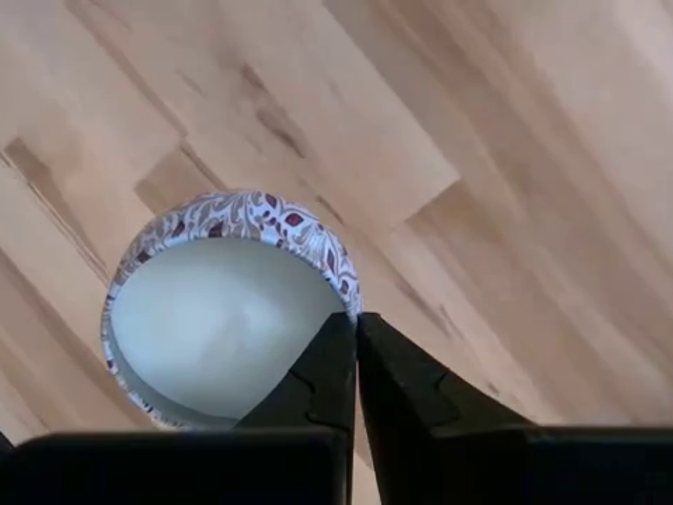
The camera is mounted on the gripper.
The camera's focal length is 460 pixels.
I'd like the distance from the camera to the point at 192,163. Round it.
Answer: Approximately 0.23 m
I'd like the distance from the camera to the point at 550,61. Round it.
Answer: Approximately 0.20 m
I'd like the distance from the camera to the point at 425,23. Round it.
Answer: Approximately 0.20 m
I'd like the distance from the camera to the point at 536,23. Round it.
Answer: Approximately 0.20 m
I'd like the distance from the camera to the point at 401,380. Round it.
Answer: Approximately 0.07 m
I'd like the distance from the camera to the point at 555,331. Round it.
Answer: Approximately 0.23 m
